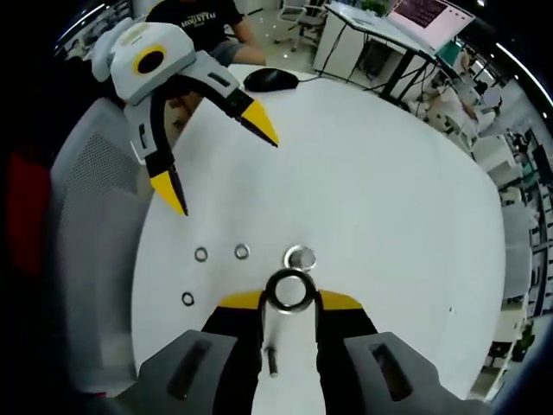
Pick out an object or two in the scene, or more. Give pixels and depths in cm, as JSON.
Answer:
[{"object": "large washer", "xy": [289, 273], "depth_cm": 12.8}]

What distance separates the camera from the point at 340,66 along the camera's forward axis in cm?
131.2

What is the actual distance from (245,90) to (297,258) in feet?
1.07

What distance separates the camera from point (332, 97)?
0.32 metres

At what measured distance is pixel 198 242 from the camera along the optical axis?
217 millimetres

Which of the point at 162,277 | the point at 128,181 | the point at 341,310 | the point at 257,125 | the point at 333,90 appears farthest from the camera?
the point at 333,90

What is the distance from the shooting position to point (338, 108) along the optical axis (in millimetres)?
311

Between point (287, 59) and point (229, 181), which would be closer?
point (229, 181)

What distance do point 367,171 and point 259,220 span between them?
0.624 feet

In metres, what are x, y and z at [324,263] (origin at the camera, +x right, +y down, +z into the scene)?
(0.054, 0.067, 0.227)

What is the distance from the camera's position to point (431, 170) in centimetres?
30.4

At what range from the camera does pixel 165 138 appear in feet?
0.48

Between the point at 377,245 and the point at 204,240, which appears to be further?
the point at 377,245

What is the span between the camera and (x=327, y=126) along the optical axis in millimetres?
292

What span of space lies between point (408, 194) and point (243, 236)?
28.7cm

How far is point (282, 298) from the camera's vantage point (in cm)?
20.9

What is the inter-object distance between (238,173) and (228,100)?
4.70 inches

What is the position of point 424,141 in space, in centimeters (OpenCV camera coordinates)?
(35.1, -17.3, 32.9)
